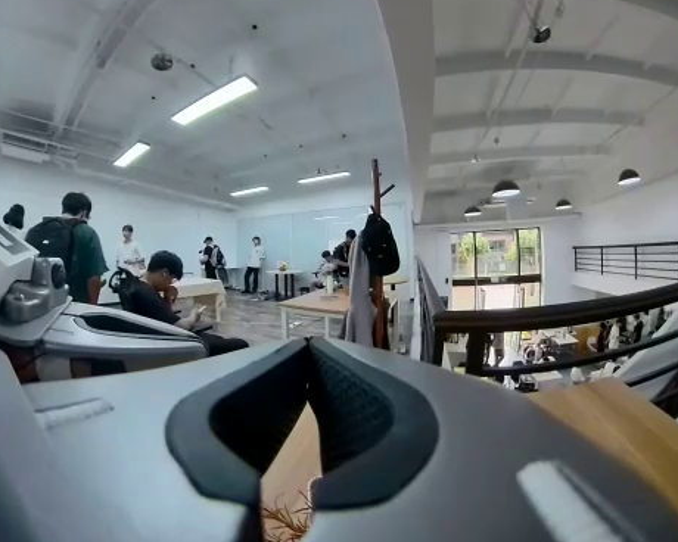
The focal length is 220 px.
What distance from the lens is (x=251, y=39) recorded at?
156.8 cm

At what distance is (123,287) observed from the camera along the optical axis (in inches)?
41.75

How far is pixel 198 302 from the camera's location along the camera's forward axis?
146.79 inches

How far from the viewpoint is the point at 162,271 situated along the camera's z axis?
1238mm

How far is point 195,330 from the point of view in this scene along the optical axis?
1.29 metres
